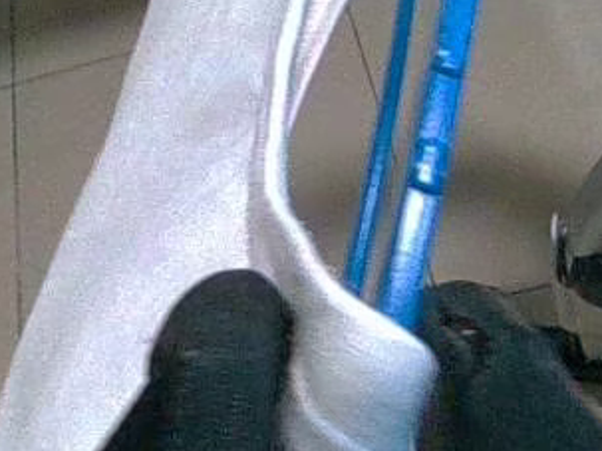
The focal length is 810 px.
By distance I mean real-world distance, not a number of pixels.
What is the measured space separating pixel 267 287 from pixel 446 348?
1.9 cm

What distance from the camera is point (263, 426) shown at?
0.213 feet

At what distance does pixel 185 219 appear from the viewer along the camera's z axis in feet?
0.405

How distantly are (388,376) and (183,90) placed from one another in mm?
90

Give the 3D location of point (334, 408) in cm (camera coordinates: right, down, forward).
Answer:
(0.3, 1.7, 7.3)

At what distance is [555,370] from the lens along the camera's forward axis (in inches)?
2.81

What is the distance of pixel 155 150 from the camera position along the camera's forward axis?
14.7cm

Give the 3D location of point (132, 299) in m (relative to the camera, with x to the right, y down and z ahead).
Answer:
(-0.026, 0.012, 0.123)

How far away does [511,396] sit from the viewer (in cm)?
6.7

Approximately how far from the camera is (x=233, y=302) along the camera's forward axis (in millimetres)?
78

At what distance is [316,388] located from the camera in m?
0.074

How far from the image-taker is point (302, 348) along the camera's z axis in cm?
7.7

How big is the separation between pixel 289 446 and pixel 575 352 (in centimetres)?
83.3

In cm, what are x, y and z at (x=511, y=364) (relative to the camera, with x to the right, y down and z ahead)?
(1.8, 1.2, 7.0)

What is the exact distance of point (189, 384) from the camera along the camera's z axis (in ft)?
0.220
